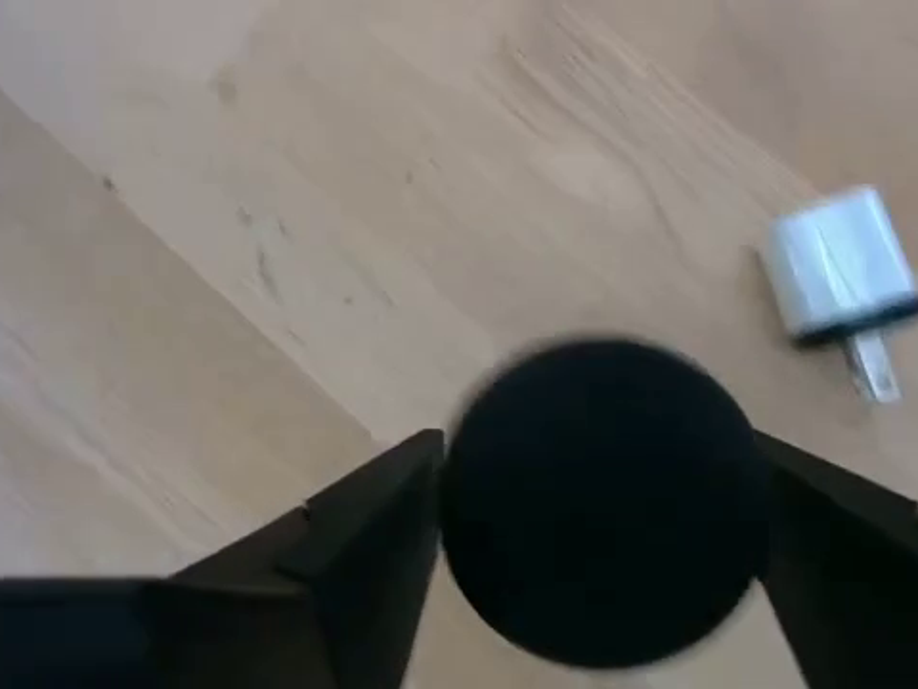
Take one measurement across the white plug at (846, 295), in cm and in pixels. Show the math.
Real span ≈ 5.2 cm
Edges: (811, 208), (889, 401)
Span in the image = √((889 − 811)² + (401 − 208)²) = 208 px
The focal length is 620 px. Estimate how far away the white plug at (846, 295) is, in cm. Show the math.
Distance = focal length × real span ÷ span in the image = 620 × 5.2 ÷ 208 = 15.5 cm
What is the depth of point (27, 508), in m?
0.201
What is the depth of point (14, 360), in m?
0.204
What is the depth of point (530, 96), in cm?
18.6
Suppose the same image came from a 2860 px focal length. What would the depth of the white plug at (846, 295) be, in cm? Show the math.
Distance = focal length × real span ÷ span in the image = 2860 × 5.2 ÷ 208 = 71.5 cm
